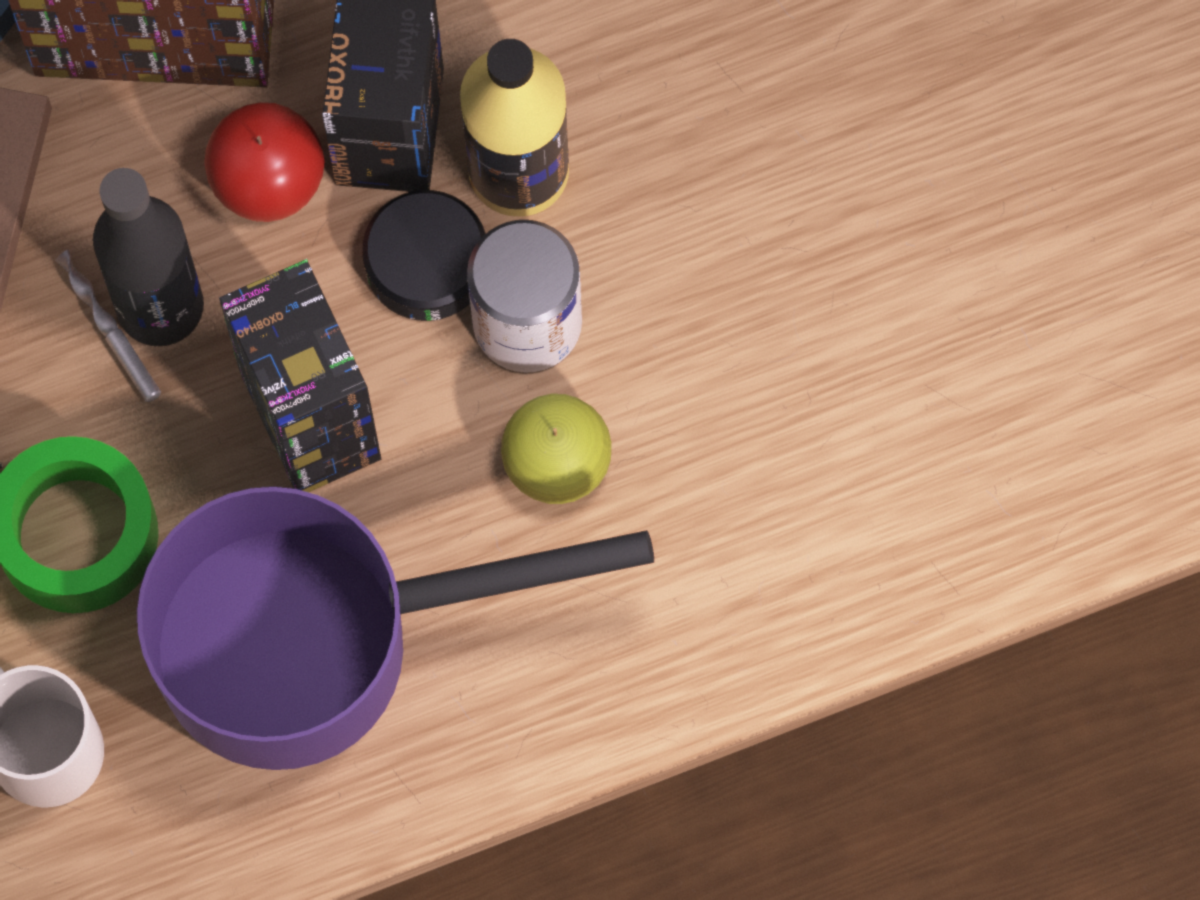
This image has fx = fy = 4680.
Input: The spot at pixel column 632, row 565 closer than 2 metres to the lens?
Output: Nope
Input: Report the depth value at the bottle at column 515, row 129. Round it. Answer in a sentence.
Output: The bottle at column 515, row 129 sits about 3.1 metres away.
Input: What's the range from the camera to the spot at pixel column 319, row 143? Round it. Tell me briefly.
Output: Approximately 3.2 metres.
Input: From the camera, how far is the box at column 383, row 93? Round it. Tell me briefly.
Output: Estimated at 3.1 metres.
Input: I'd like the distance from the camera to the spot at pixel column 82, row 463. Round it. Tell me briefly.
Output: Roughly 3.1 metres from the viewpoint.
